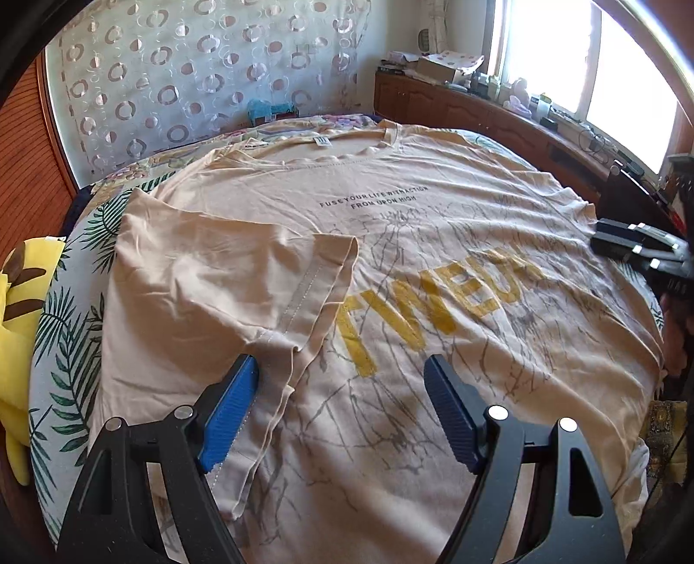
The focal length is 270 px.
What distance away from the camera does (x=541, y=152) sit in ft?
2.888

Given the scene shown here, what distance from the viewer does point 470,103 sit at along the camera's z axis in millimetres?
1095

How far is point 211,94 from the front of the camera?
4.146ft

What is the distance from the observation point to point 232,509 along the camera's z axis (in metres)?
0.078

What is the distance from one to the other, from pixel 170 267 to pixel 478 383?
0.651 feet

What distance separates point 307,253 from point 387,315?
64 mm

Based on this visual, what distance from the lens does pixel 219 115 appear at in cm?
140.4

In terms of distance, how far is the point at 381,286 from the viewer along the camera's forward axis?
0.157m

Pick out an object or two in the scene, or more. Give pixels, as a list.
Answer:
- palm-leaf sheet (70, 356)
- yellow plush toy (18, 347)

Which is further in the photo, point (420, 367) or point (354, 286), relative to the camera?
point (354, 286)

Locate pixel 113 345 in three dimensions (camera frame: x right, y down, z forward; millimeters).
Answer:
(-139, 33, 120)

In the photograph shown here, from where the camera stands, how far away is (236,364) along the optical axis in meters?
0.100

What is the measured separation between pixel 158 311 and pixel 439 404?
14.8 centimetres

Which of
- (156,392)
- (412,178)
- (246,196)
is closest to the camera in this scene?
(156,392)

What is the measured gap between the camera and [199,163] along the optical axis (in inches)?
9.47

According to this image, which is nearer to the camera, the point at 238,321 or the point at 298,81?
the point at 238,321

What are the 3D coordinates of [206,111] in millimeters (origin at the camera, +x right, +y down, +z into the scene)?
(-888, -1215, 1335)

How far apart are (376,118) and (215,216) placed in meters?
1.358
